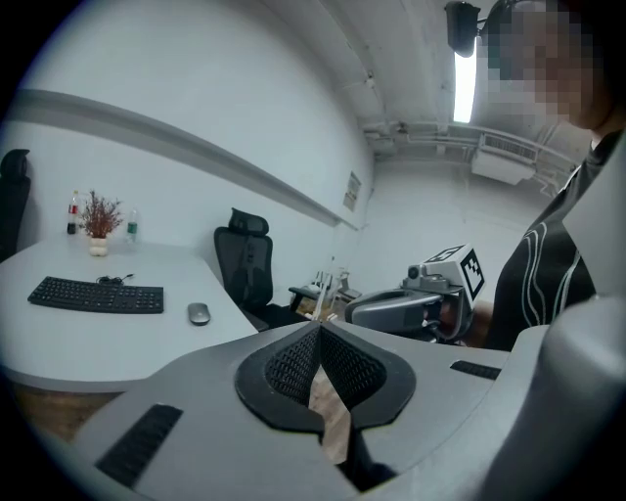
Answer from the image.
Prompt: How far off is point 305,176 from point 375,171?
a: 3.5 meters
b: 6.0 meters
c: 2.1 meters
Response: c

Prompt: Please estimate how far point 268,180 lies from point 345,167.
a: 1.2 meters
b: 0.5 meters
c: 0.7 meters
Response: a

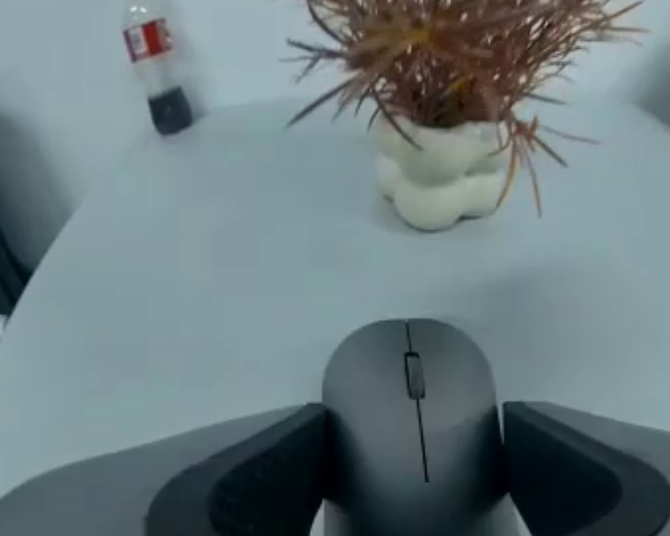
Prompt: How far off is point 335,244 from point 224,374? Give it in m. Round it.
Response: 0.1 meters

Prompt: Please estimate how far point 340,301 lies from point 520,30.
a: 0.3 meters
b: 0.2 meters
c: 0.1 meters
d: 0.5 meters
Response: b

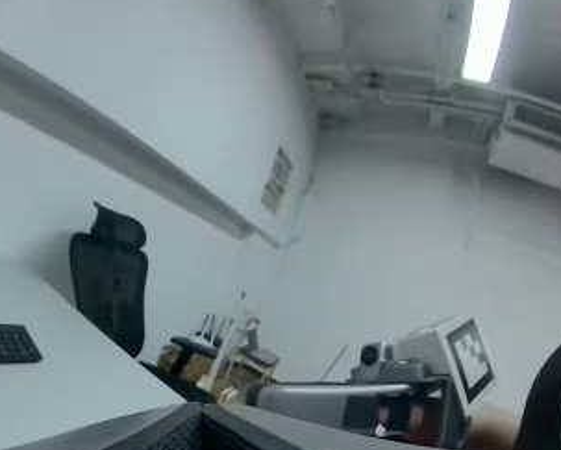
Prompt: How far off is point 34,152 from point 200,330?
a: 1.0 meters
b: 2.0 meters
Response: b

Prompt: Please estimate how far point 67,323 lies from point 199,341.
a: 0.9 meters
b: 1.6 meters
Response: b

